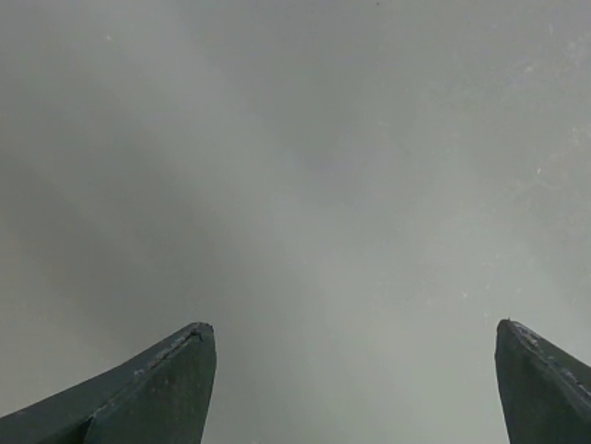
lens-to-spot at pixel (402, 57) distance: 9.7 inches
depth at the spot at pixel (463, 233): 10.3 inches
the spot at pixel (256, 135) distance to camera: 10.1 inches
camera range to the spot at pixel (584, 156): 9.9 inches
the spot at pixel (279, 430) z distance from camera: 11.3 inches
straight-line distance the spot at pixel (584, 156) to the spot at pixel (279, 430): 7.9 inches
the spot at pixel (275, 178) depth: 10.3 inches
